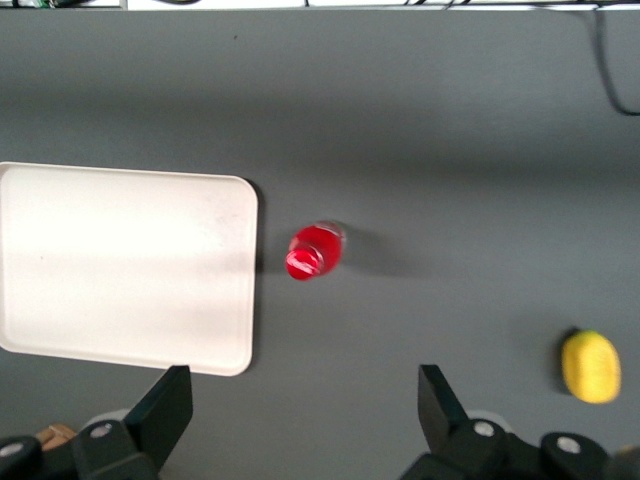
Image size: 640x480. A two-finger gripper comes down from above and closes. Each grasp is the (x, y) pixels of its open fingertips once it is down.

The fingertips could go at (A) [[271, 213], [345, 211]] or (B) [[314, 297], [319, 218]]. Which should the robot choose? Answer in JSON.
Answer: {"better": "B", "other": "misses"}

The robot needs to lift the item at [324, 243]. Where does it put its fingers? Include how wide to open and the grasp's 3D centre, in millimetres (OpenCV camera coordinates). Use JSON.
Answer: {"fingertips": [[282, 231], [338, 279]], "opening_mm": 65, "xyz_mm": [-12, 13, 344]}

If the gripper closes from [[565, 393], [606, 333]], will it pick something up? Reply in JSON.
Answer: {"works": true}

